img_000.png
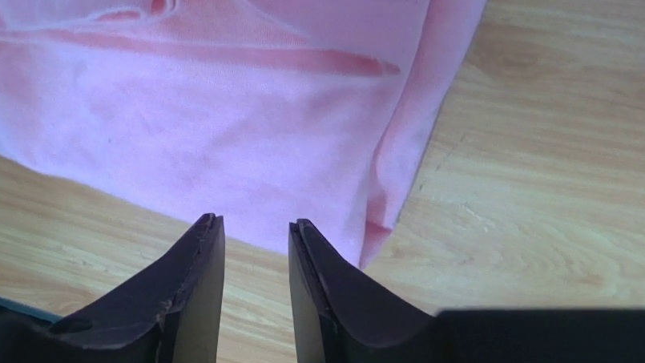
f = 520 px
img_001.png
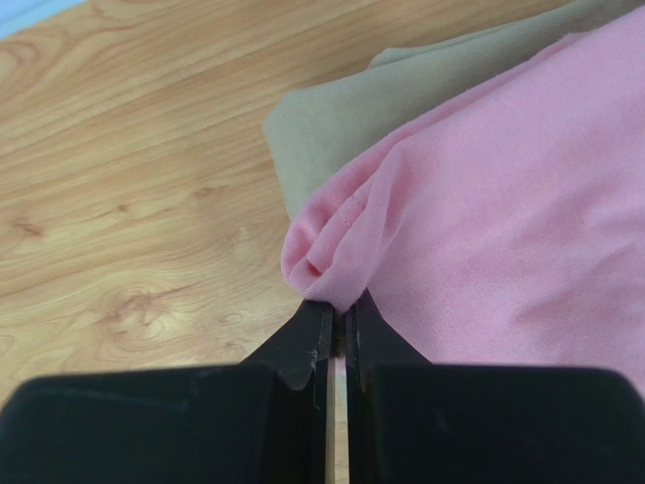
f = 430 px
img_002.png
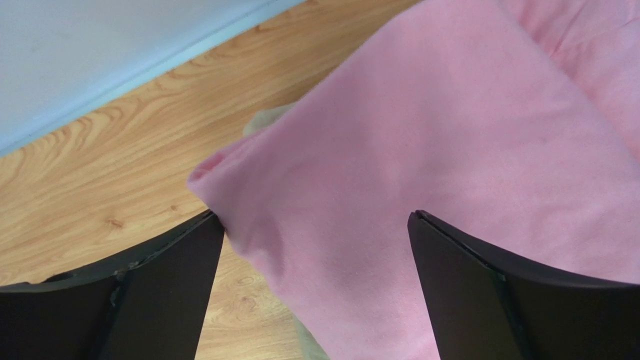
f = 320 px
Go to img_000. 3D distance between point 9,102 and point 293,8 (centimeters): 14.2
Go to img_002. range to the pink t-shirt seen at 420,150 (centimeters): 17.4
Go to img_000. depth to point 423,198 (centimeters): 21.8
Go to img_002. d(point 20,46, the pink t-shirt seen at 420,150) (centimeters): 23.2
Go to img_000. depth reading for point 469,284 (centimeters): 24.5
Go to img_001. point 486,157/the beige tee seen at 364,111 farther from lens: beige tee seen at 364,111
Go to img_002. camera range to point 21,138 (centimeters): 26.9
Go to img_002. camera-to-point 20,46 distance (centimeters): 18.1
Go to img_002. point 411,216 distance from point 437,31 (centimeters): 9.5
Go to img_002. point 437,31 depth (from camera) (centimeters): 16.3
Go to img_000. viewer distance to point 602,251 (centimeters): 21.6
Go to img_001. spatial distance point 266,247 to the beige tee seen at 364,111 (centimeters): 8.2
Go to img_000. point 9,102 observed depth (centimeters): 20.9
